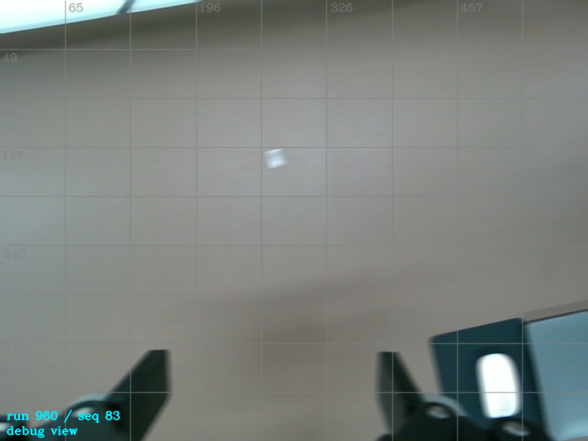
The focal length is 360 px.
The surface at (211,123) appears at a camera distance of 61 centimetres.
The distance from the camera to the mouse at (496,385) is 60 centimetres.
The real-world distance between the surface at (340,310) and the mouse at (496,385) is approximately 29 centimetres.
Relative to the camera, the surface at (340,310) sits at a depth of 62 centimetres.
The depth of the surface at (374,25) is 59 centimetres.
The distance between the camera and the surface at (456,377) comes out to 61 centimetres.
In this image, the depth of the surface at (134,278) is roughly 63 centimetres.
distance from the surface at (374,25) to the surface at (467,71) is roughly 17 centimetres
